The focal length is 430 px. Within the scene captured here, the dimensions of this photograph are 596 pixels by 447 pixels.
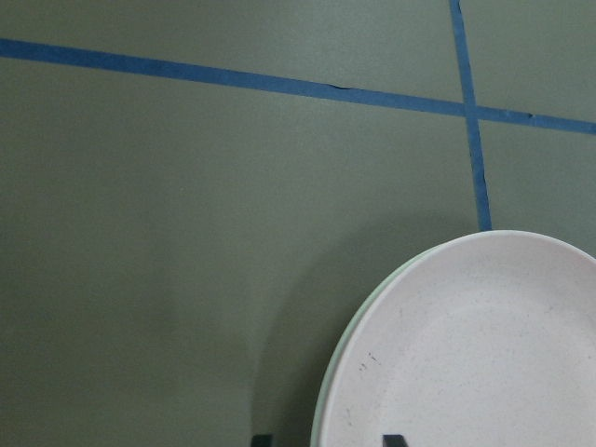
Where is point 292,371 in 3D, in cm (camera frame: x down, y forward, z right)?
(7.4, 22.0, -0.3)

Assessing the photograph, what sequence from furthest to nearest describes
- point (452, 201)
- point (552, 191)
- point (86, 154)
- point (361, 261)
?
point (552, 191)
point (452, 201)
point (361, 261)
point (86, 154)

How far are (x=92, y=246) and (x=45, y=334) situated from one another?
4.4 centimetres

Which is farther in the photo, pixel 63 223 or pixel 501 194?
pixel 501 194

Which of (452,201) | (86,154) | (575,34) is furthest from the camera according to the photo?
(575,34)

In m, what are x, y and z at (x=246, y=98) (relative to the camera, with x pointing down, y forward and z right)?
(-0.073, 0.247, -0.030)

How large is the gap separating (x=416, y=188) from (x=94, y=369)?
7.88 inches

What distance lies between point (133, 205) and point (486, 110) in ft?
0.776

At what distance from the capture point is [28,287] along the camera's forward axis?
0.196 m

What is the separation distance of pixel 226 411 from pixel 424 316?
4.39 inches

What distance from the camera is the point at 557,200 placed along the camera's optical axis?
30.0cm

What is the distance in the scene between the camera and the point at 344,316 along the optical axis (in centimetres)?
23.4

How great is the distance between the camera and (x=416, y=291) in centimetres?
22.3

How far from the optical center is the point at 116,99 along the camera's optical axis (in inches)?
8.86

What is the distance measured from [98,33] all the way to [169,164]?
8.0 cm

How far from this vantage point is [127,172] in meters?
0.219

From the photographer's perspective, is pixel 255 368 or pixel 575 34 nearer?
pixel 255 368

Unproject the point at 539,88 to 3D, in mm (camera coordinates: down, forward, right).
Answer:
(-101, 318, 177)

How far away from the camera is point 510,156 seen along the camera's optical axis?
0.968 feet

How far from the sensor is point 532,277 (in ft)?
0.813

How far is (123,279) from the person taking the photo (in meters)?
0.207

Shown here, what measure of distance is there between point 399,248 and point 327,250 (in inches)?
1.79

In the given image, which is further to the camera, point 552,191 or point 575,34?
point 575,34
